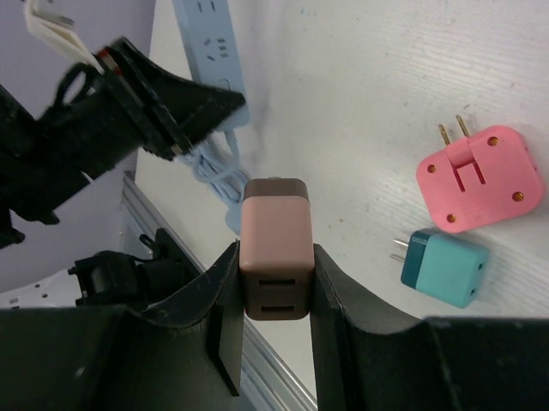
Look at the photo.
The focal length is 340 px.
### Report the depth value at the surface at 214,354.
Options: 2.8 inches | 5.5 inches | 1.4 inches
2.8 inches

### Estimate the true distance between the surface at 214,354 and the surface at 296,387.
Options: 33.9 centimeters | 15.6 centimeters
33.9 centimeters

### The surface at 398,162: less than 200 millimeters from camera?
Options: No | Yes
No

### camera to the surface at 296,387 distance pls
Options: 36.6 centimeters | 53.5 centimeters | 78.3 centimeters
36.6 centimeters

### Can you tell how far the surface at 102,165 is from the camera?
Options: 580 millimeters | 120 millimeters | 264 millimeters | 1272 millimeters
264 millimeters

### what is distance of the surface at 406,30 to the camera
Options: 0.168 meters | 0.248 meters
0.248 meters

